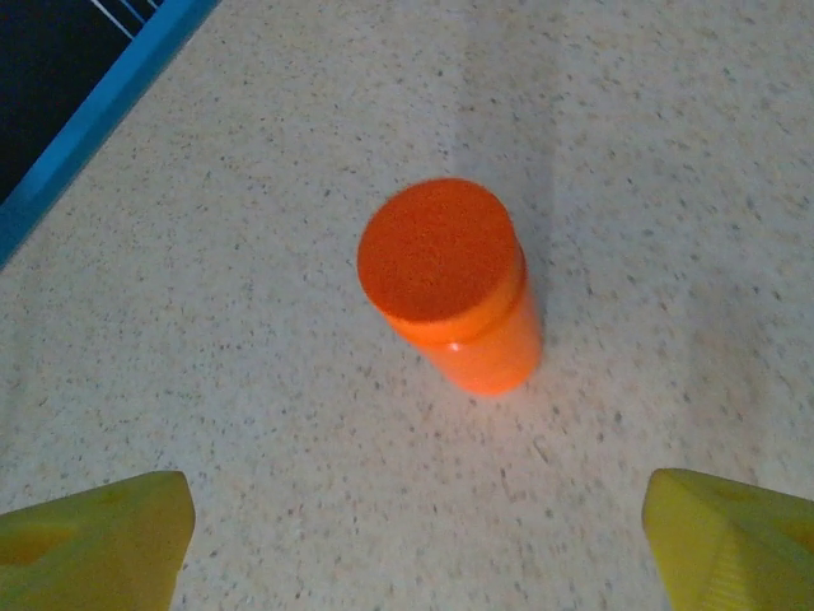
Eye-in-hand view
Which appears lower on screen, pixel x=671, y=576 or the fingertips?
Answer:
pixel x=671, y=576
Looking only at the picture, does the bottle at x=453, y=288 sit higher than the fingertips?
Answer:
yes
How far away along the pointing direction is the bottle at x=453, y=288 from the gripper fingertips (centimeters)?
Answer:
6.6 cm
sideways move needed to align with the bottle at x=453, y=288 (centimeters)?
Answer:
right 1.1 cm
